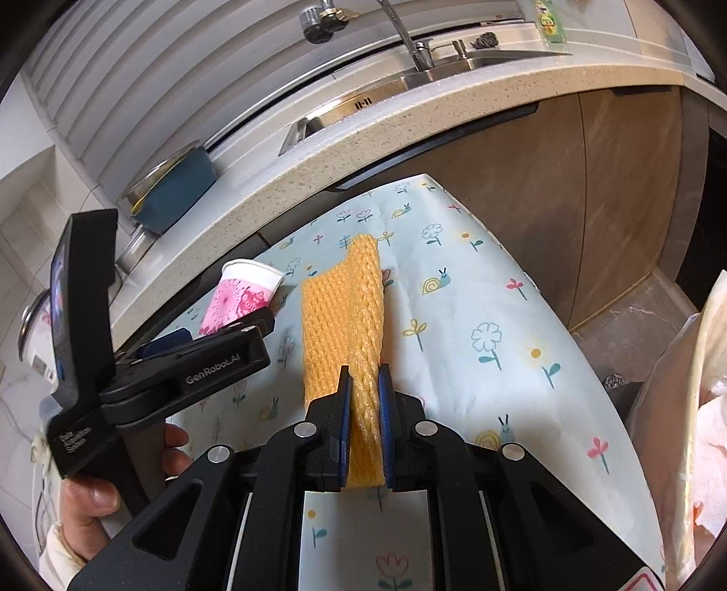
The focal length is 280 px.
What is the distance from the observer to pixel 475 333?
0.14 m

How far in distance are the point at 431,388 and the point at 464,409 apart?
2.0 cm

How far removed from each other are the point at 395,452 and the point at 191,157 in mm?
747

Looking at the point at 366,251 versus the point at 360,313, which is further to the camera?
the point at 366,251

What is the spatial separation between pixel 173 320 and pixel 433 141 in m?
0.44

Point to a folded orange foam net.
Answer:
[346, 309]

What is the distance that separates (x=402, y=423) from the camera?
82mm

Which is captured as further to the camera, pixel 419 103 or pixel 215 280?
pixel 215 280

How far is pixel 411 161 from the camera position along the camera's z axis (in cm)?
29.1

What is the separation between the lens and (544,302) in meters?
0.13

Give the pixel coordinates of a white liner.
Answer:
(694, 363)

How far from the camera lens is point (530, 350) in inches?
4.57

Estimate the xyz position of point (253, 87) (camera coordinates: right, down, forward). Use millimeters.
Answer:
(-333, -650, 600)

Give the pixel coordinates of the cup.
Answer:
(240, 294)

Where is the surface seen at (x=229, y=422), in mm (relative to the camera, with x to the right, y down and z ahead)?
(-101, 86, 179)

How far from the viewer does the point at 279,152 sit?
0.37 metres

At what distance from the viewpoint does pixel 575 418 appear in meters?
0.09

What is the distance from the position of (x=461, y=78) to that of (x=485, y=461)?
40.1cm

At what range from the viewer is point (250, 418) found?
6.78 inches

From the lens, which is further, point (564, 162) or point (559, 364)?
point (564, 162)
